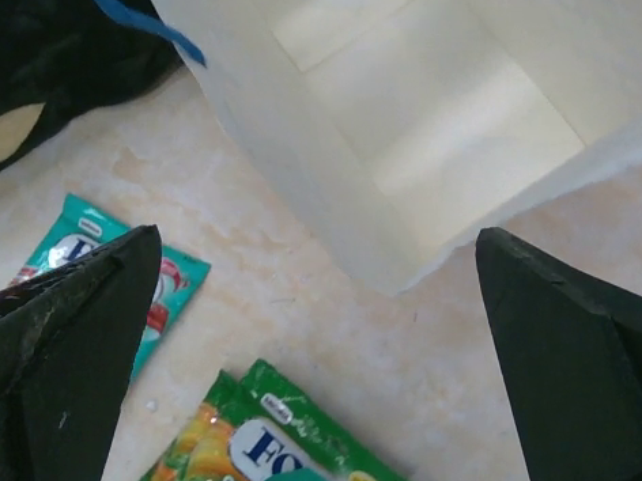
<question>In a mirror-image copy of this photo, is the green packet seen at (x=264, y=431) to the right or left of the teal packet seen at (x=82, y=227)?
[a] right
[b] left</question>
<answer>[b]</answer>
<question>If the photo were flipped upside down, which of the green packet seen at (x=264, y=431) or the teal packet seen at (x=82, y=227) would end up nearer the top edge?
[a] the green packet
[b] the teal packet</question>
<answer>[a]</answer>
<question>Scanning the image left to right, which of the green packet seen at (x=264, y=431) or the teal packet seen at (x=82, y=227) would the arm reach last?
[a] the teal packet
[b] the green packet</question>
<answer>[b]</answer>
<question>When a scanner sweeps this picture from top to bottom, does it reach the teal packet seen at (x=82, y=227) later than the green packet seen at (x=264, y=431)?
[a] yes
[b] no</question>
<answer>[b]</answer>
